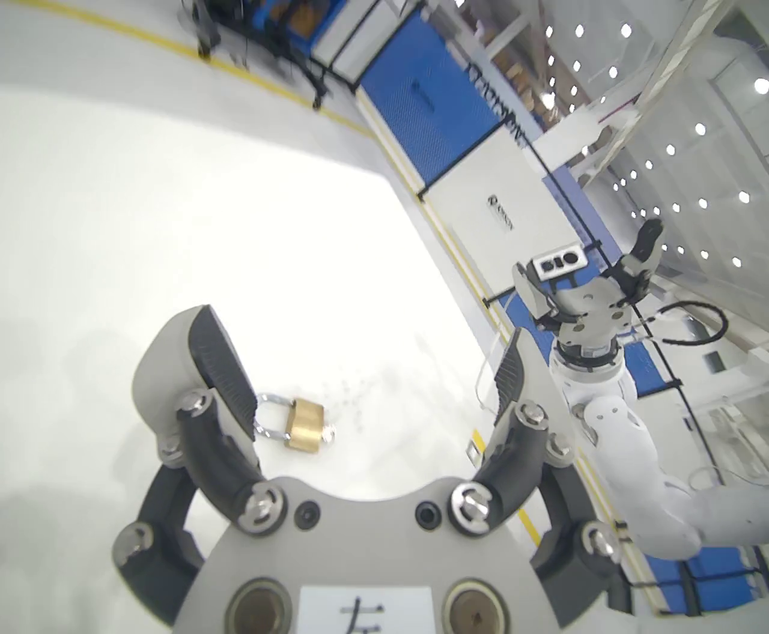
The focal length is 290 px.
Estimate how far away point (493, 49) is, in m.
4.501
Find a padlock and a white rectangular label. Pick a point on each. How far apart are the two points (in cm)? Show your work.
Padlock: pixel (308, 430), depth ≈ 26.0 cm
White rectangular label: pixel (327, 608), depth ≈ 4.6 cm
Gap in the image plane ≈ 7.4 cm
Depth gap = 26.0 − 4.6 = 21.4 cm
Straight-line distance = √(gap in the image plane² + depth gap²) = √(7.4² + 21.4²) = 22.6 cm
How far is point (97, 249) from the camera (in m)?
0.212
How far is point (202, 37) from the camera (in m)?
1.501
